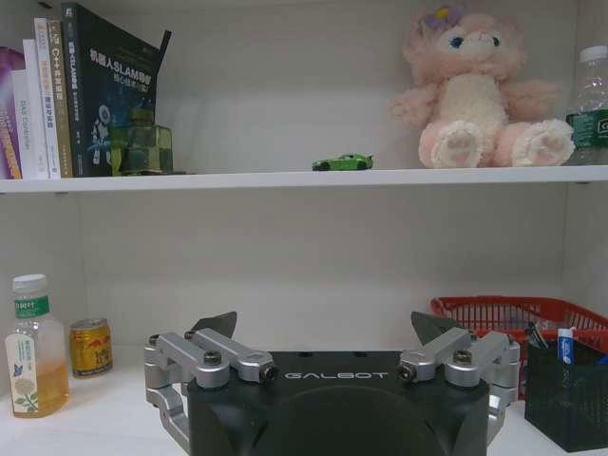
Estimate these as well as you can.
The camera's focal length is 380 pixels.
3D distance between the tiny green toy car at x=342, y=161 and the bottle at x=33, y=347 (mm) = 505
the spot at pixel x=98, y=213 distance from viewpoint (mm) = 773
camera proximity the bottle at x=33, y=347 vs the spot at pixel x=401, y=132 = bottle at x=33, y=347
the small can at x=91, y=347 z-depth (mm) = 649
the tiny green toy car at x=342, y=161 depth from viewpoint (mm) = 497
